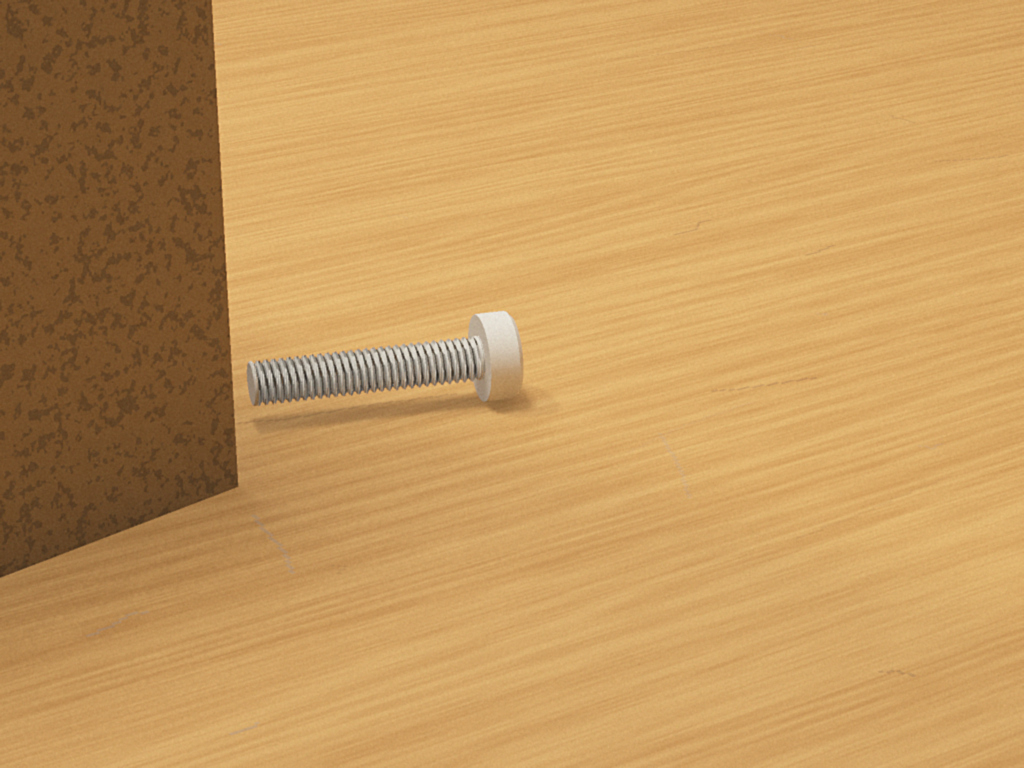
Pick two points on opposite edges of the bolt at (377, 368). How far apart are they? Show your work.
Physical size: about 4.7 cm
Opposite edges: (247, 383), (522, 353)
Apparent size = sqrt((522 - 247)^2 + (383 - 353)^2) = 277 px
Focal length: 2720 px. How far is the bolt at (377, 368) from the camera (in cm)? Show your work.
Distance = focal length * physical size / apparent size = 2720 * 4.7 / 277 = 46.2 cm
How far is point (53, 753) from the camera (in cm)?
35.7
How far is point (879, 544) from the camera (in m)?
0.41
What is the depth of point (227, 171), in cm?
60.4
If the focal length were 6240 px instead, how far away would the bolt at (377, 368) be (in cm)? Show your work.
Distance = focal length * physical size / apparent size = 6240 * 4.7 / 277 = 105.9 cm
